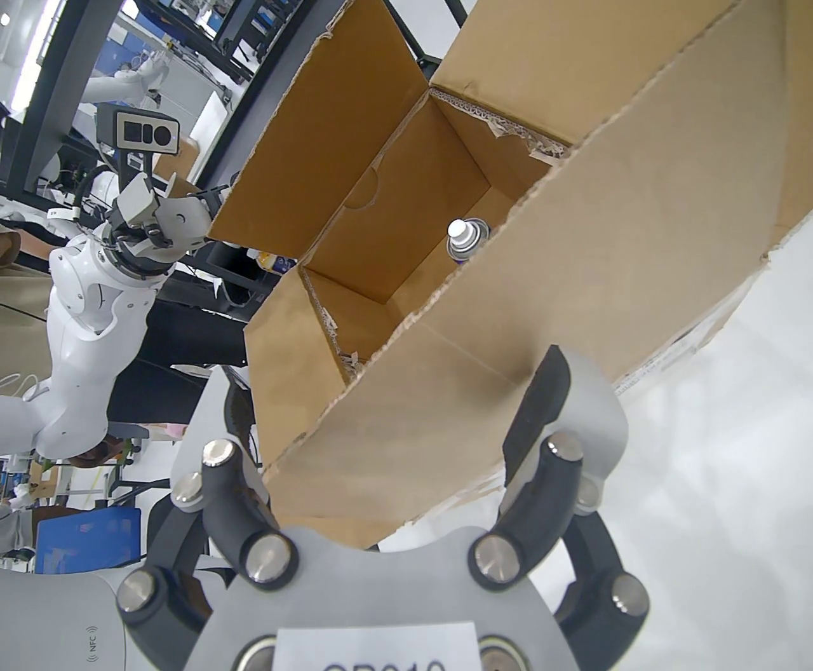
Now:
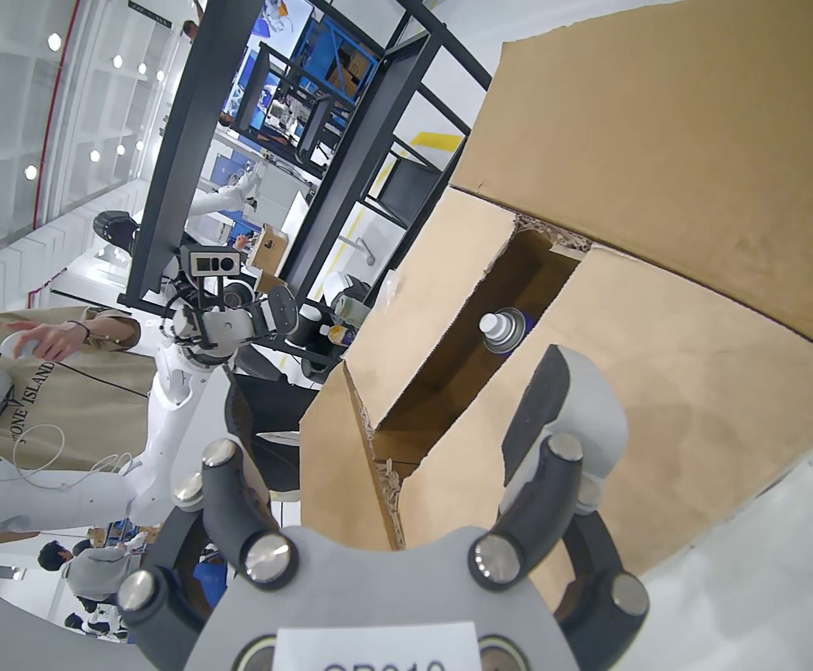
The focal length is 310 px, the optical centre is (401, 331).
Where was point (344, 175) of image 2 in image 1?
[280, 75]
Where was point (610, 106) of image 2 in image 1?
[600, 27]
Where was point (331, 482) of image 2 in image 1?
[291, 380]
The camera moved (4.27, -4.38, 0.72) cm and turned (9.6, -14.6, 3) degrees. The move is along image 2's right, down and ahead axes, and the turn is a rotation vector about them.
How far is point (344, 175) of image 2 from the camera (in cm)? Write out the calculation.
Same point in image 1: (280, 75)
Lens distortion: too large to triangulate
Estimated depth ≈ 74.8 cm
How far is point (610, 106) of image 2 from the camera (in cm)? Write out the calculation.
Same point in image 1: (600, 27)
Lens distortion: too large to triangulate
Estimated depth ≈ 15.8 cm
